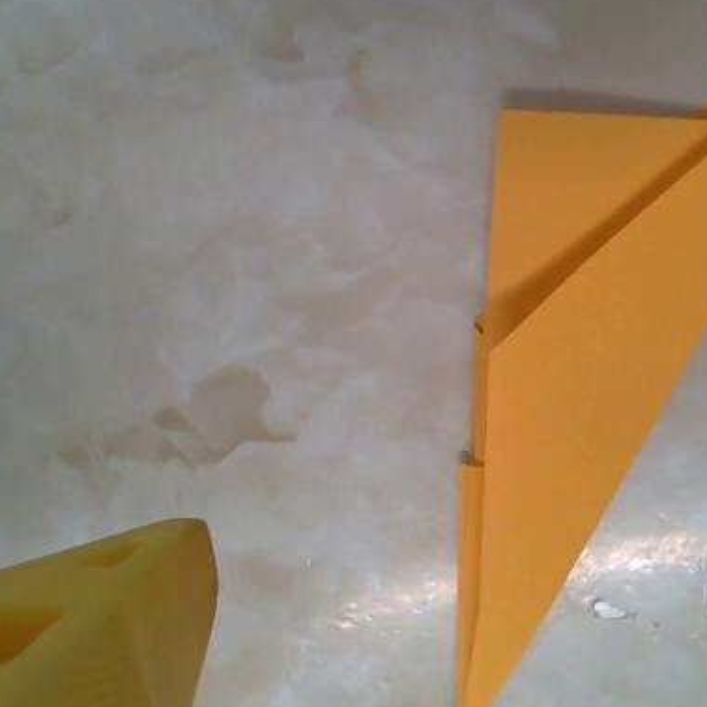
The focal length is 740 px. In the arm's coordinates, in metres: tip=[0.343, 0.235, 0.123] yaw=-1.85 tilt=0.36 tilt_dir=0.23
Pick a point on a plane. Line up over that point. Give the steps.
Plane: at (591, 386)
Spot straight below the gripper: (532, 364)
Error right in the picture ≈ 0.015 m
Error up in the picture ≈ -0.007 m
Picture right, in the arm's axes = (cos(yaw), sin(yaw)) = (cos(-1.85), sin(-1.85)) = (-0.276, -0.961)
Picture up, in the arm's axes = (-sin(yaw), cos(yaw)) = (0.961, -0.276)
Move = error right × picture right + error up × picture up = 0.015 × (-0.276, -0.961) + (-0.007) × (0.961, -0.276) = (-0.011, -0.012) m
Target = tip + move = (0.343, 0.235) + (-0.011, -0.012) = (0.332, 0.223) m
Length of the move = √((-0.011)² + (-0.012)²) = 0.016 m
Lined up to begin with (within 0.02 m)? 0.016 < 0.02, so yes
